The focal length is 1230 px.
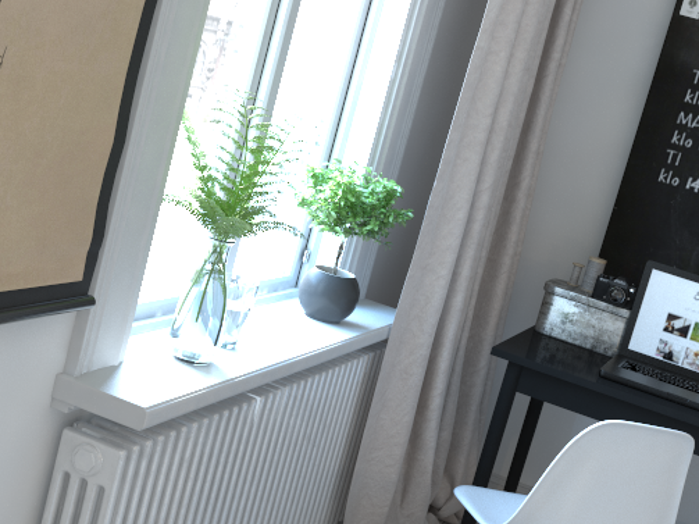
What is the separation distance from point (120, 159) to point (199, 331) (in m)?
0.46

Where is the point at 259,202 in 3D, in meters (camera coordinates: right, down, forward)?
(-0.18, -0.12, 2.46)

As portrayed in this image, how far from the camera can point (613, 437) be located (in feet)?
8.72

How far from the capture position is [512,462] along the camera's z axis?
3908 mm

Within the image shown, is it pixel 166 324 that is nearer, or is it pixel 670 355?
pixel 166 324

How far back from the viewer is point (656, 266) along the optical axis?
3522mm

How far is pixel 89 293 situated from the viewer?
2.19 meters

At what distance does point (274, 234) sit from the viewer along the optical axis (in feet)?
10.5

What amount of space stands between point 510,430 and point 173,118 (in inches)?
87.0

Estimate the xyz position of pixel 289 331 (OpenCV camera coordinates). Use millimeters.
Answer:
(-139, 165, 2931)

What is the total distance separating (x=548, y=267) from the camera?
4.03m

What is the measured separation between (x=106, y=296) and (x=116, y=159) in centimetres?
27

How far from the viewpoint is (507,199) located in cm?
375

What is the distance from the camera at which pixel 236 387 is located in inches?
96.8

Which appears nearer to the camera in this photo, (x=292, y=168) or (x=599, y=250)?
(x=292, y=168)

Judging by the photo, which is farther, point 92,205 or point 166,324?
point 166,324

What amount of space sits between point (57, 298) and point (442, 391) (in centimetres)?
162

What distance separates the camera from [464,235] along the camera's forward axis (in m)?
3.38

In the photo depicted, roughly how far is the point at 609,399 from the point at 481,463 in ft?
1.33

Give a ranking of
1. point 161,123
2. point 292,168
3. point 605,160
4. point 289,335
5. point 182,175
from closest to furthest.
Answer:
point 161,123 < point 182,175 < point 289,335 < point 292,168 < point 605,160

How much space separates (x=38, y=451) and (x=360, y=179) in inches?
46.0

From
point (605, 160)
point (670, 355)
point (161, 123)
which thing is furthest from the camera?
point (605, 160)

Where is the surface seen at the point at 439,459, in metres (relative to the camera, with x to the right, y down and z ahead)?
(0.28, 0.60, 3.74)
